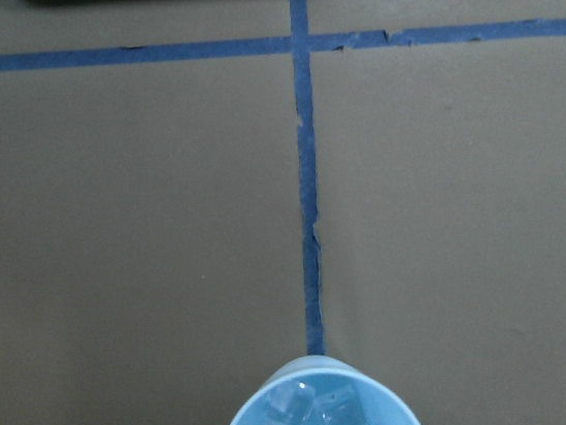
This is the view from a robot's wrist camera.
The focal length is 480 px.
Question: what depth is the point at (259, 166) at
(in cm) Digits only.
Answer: 26.2

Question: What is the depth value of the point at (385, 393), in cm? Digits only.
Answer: 17.3

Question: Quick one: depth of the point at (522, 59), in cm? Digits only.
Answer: 26.5

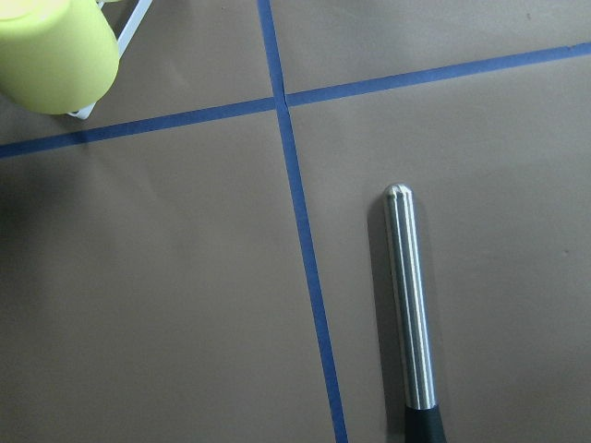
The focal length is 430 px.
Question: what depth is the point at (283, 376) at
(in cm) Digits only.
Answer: 34.7

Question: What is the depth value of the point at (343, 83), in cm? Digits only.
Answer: 33.7

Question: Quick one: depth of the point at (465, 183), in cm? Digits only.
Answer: 34.3

